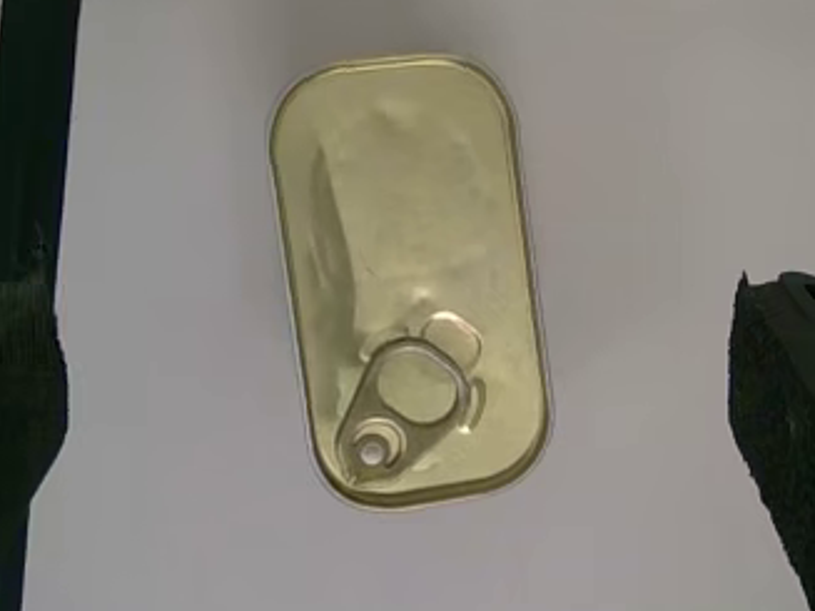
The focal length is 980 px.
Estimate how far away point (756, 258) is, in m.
0.287
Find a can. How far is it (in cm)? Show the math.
Pixel: (397, 168)
Opposite edges: (383, 61), (438, 501)
Size in pixels = sqrt((438 - 383)^2 + (501 - 61)^2) = 443 px
True size: about 9.9 cm
Depth = focal length * true size / size in pixels = 980 * 9.9 / 443 = 21.9 cm
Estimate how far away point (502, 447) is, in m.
0.223
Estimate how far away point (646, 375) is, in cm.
28.1
